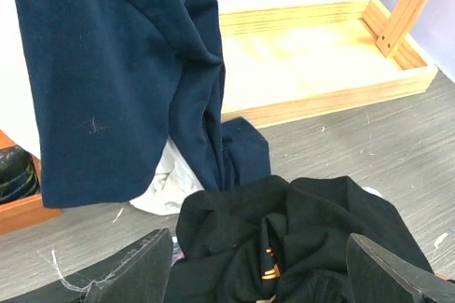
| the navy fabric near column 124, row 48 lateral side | left |
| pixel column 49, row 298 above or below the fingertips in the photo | below |
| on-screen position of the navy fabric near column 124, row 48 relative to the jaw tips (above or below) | above |
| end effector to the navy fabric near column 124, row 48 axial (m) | 0.16 |
